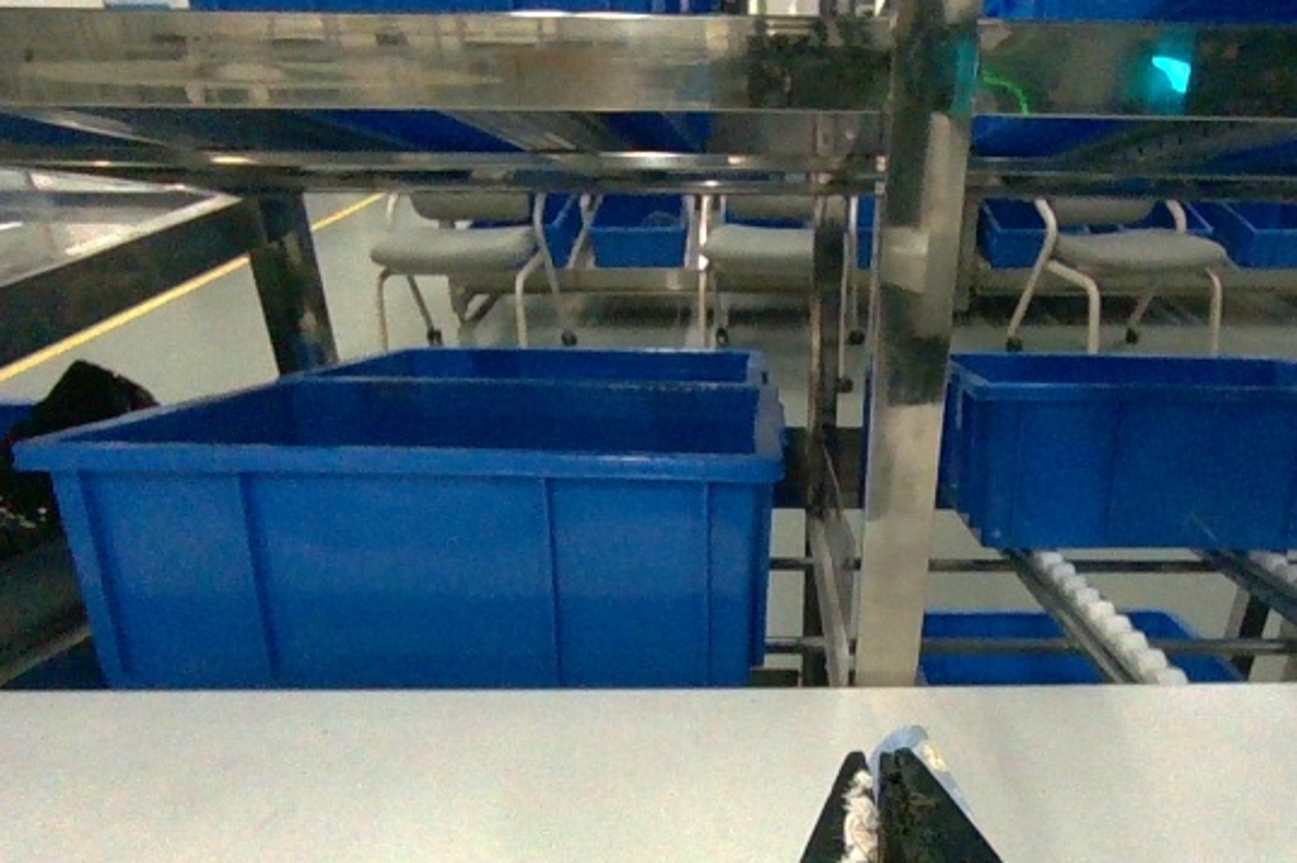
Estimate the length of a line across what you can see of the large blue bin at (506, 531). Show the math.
Real span ≈ 44.1 cm
Endpoints: (68, 531), (767, 531)
Span in pixels = 767 − 68 = 699 px
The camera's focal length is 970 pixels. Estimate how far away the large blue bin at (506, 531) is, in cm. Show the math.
Depth = focal length × real span / span in pixels = 970 × 44.1 / 699 = 61.2 cm
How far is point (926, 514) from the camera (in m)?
0.536
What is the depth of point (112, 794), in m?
0.495
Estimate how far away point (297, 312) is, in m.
1.190
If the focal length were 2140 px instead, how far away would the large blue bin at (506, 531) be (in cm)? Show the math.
Depth = focal length × real span / span in pixels = 2140 × 44.1 / 699 = 135.0 cm
